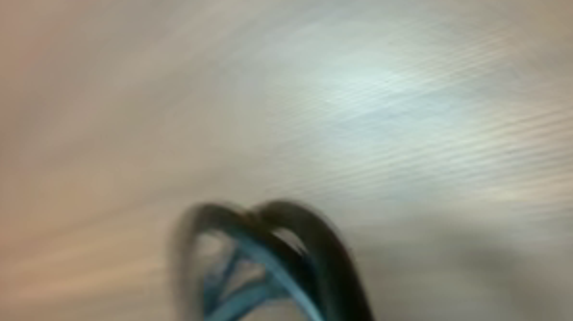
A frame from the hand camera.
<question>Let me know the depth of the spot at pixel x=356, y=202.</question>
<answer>28.1 centimeters</answer>
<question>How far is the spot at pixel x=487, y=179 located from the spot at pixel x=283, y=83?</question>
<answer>11.4 centimeters</answer>
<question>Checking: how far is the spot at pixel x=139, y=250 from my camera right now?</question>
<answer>41.7 centimeters</answer>
